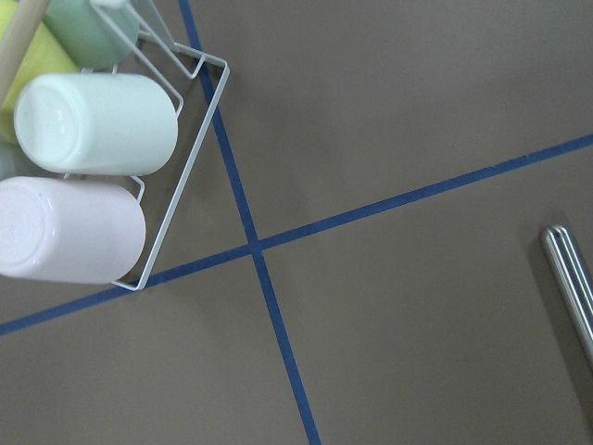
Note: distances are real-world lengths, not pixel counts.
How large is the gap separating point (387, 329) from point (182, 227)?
211 millimetres

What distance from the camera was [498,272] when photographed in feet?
1.284

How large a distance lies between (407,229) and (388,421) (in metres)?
0.171

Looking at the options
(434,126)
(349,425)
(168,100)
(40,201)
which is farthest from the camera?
(434,126)

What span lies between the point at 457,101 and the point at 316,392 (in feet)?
0.986

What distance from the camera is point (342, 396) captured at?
1.258ft

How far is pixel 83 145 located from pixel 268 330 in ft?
0.726

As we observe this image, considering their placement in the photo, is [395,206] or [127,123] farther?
[395,206]

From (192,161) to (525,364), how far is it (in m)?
0.356

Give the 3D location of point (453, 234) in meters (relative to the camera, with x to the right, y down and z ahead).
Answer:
(0.144, 0.008, 0.397)

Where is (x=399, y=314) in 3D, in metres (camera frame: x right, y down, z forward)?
(0.093, 0.081, 0.390)

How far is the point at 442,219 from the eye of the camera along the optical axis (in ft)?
1.309

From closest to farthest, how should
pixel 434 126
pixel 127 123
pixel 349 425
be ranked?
pixel 127 123
pixel 349 425
pixel 434 126

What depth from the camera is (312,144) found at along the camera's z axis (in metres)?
0.411

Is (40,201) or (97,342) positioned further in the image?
(97,342)

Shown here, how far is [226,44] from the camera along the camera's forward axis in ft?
1.392

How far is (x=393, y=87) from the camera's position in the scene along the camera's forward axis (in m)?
0.414

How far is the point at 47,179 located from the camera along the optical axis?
26.0 centimetres

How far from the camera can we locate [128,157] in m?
0.292

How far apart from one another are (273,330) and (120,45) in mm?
263

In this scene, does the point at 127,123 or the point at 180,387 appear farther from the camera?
the point at 180,387

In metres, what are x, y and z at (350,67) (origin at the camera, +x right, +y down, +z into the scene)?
(0.052, -0.153, 0.418)

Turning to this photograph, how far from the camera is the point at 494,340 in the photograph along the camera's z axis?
15.15 inches
